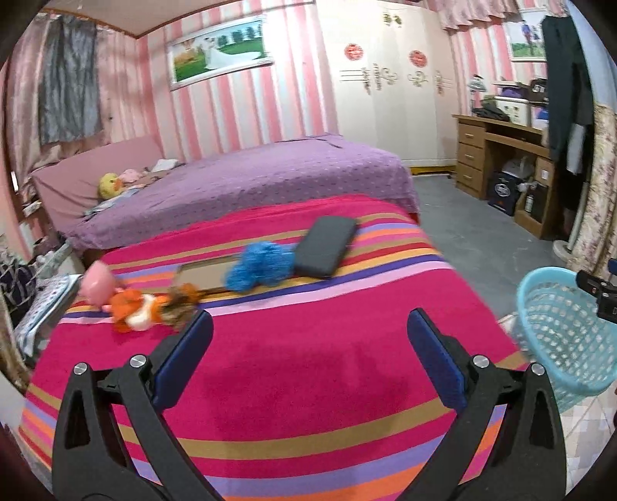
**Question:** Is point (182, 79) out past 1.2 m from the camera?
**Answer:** Yes

